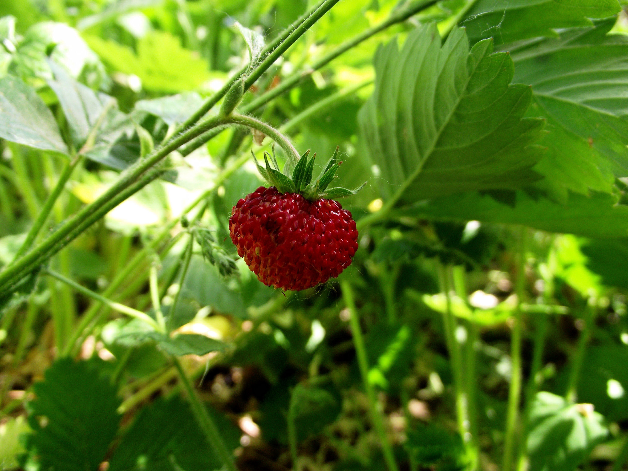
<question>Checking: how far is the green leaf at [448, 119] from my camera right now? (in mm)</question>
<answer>Somewhere near 72 mm.</answer>
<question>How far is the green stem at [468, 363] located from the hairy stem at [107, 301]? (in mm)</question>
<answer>Roughly 70 mm.</answer>
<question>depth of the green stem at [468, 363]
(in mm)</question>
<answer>The green stem at [468, 363] sits about 108 mm away.</answer>
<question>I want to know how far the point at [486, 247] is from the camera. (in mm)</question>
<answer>Around 99 mm.</answer>
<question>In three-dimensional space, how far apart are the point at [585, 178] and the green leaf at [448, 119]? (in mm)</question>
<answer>approx 22 mm</answer>
